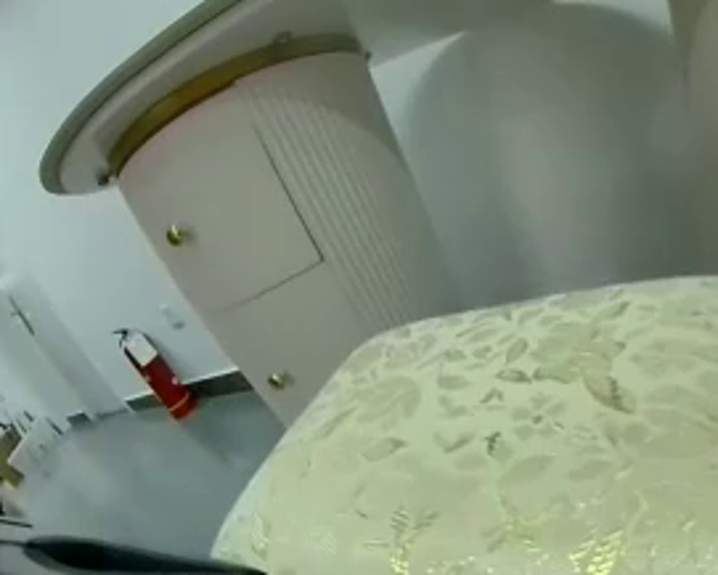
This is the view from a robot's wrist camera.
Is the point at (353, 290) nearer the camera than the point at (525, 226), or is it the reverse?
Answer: the point at (353, 290)
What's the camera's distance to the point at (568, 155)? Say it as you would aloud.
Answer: seventy-one centimetres
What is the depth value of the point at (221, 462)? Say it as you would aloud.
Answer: one hundred forty-five centimetres
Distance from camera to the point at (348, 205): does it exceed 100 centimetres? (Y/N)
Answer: N
